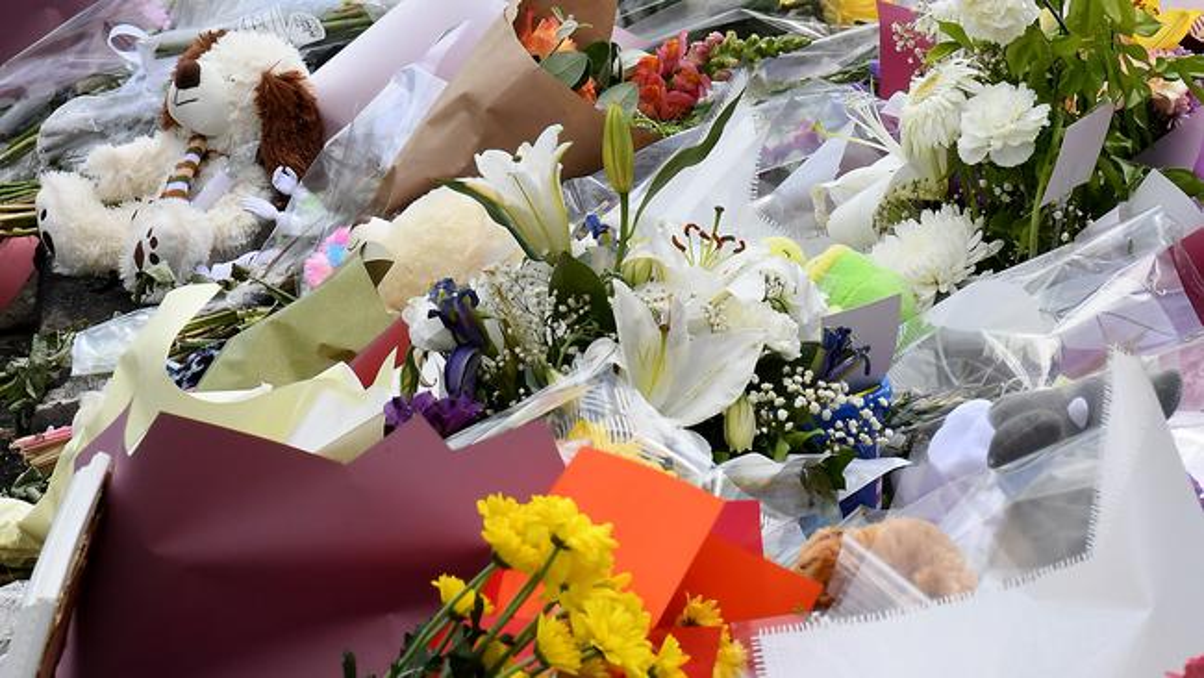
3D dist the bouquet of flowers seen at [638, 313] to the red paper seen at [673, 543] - 32 centimeters.
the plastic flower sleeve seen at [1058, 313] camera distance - 176 centimeters.
